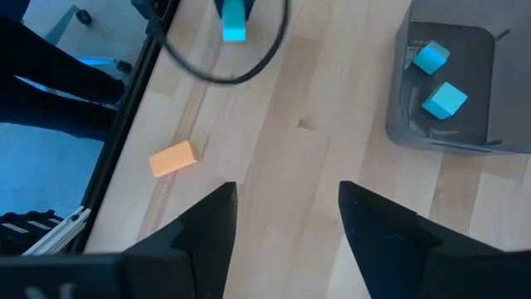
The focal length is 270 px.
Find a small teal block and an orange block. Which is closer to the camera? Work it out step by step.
Small teal block: at (446, 99), depth ~ 32.2 cm
Orange block: at (177, 156), depth ~ 37.0 cm
Comparison: 32.2 < 37.0
Answer: small teal block
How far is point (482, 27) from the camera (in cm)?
36.2
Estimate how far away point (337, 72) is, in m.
0.379
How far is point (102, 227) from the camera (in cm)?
38.1
